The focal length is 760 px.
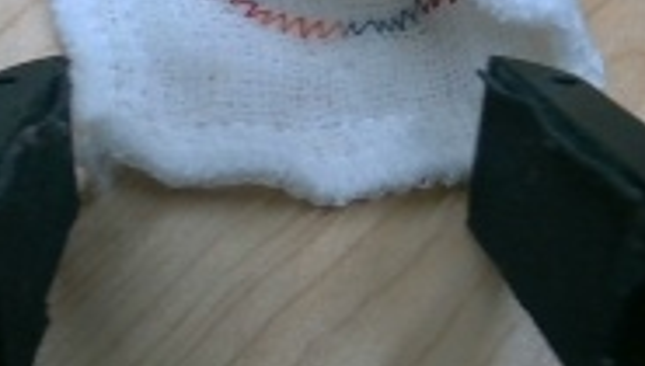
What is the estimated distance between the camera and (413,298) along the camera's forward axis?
0.341 feet

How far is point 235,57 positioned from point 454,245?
0.040 metres

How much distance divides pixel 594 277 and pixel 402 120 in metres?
0.036

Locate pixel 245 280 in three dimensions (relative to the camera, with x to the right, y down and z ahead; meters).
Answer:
(-0.011, 0.013, 0.102)

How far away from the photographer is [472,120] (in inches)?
4.06

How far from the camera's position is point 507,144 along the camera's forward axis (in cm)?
8.8

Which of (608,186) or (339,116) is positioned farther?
(339,116)

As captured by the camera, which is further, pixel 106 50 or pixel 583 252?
pixel 106 50

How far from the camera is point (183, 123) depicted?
0.338 ft

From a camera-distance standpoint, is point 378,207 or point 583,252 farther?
point 378,207

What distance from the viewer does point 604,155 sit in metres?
0.075

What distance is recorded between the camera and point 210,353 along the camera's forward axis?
9.7 cm

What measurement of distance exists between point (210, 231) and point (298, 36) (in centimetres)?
3.0

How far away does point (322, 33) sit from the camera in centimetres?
10.6

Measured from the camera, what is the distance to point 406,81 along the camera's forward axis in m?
0.104

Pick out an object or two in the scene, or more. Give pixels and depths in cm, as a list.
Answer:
- white cloth [308,67]: 10.8 cm

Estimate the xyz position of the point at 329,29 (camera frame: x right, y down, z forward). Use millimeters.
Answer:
(1, -22, 106)

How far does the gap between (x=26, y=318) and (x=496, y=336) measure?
0.060 meters
